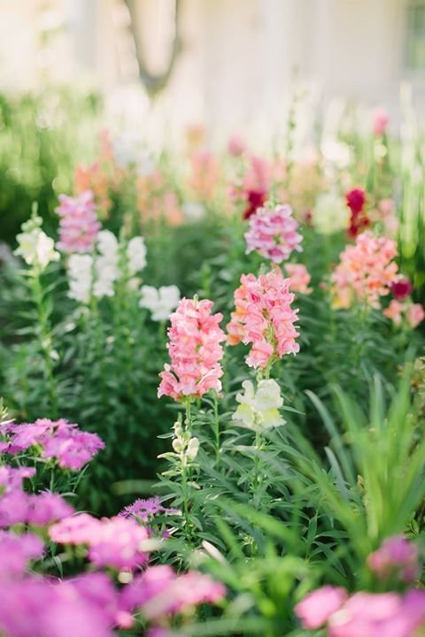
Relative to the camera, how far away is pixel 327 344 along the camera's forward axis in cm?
333

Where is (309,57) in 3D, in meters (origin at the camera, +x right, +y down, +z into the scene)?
(1.17, -3.16, 10.04)

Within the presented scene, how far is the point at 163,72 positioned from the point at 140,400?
953cm

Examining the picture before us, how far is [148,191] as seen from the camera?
5.09m

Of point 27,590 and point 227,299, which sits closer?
point 27,590

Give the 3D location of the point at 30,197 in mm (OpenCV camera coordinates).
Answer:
(-1259, -837, 5758)

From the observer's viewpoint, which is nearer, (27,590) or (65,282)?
(27,590)

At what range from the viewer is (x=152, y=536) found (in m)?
2.01

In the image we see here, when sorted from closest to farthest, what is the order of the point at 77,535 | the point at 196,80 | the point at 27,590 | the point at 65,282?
the point at 27,590
the point at 77,535
the point at 65,282
the point at 196,80

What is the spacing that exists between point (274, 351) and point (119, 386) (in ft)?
4.18

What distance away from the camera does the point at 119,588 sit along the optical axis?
2.35 metres

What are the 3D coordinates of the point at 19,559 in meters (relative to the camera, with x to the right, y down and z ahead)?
(-0.29, 0.37, 1.26)

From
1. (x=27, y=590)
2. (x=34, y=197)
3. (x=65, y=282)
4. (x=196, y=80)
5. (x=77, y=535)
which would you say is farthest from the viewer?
(x=196, y=80)

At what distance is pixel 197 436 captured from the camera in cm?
237

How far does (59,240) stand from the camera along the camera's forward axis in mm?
4992

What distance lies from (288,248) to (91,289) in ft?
2.65

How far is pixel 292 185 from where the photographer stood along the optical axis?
5.20m

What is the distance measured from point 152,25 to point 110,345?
38.1ft

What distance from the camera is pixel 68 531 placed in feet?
5.18

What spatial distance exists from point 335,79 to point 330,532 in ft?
29.2

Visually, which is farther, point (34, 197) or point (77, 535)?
point (34, 197)

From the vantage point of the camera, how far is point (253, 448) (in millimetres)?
2027

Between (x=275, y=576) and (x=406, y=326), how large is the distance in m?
2.09
